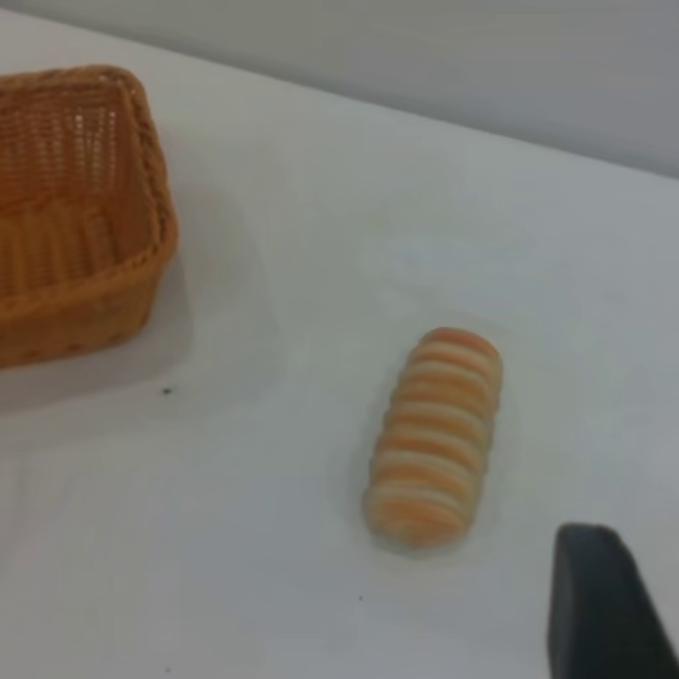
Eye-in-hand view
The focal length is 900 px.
Q: The bread vs the basket, which is nearer the lens?
A: The bread.
Q: Please work out how wide the bread is.
A: 6.3 cm.
Q: Quick check: how far is the bread at x=436, y=433 from the basket at x=23, y=208?
A: 33.2 cm.
